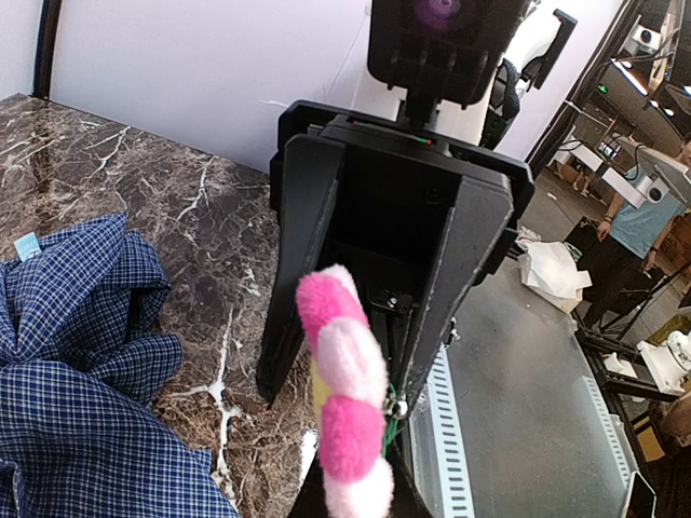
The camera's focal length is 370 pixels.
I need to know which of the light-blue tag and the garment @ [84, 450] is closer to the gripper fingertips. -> garment
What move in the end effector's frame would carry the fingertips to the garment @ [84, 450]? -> left 16.2 cm, down 9.2 cm, forward 4.3 cm
